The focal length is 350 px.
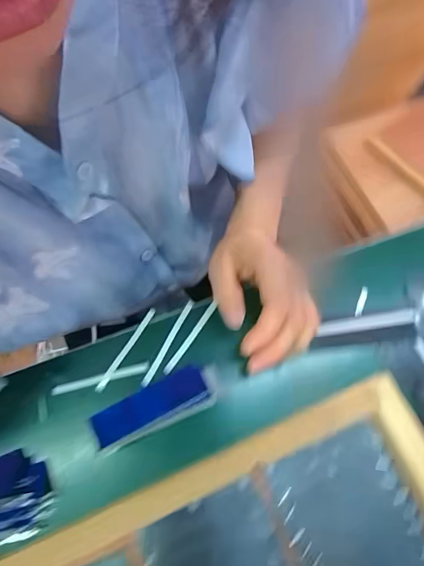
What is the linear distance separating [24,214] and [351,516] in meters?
0.305

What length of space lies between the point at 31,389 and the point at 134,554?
0.481ft

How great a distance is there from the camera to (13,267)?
0.739 feet

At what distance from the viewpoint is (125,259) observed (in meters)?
0.313

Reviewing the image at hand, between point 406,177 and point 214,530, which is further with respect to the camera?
point 406,177

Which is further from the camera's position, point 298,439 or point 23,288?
point 298,439

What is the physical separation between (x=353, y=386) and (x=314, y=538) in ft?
0.361

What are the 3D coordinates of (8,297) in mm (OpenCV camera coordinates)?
(-132, 9, 227)

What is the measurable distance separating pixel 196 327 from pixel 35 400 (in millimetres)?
146

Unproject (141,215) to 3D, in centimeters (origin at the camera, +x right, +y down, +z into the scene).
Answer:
(-5.9, -5.7, 29.6)

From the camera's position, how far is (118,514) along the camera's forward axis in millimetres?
250

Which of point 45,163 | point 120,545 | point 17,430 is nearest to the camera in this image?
point 45,163

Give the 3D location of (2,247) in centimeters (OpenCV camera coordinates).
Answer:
(-13.0, -2.2, 21.7)

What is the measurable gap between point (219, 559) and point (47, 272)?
23.6 centimetres

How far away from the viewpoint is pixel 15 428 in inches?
11.03

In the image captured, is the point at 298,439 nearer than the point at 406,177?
Yes

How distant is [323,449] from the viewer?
0.263 m

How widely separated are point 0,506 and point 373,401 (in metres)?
0.284

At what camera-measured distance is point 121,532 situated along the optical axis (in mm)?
247

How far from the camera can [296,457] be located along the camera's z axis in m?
0.264

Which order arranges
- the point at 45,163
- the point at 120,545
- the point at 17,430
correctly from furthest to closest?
1. the point at 17,430
2. the point at 120,545
3. the point at 45,163

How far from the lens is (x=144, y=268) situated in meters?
0.344

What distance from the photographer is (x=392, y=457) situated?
0.852ft
